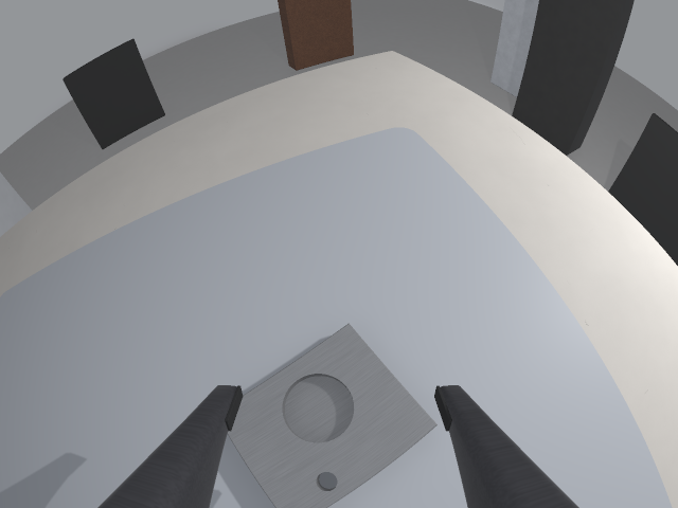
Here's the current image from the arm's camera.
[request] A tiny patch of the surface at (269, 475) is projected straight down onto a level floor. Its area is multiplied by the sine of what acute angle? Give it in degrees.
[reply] 90°
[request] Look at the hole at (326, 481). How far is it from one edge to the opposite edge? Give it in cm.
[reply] 0.8 centimetres
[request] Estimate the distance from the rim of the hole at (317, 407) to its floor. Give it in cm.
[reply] 0.5 centimetres
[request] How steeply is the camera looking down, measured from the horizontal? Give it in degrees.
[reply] 55°
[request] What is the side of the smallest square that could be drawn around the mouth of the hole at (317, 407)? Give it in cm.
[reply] 3.0 centimetres
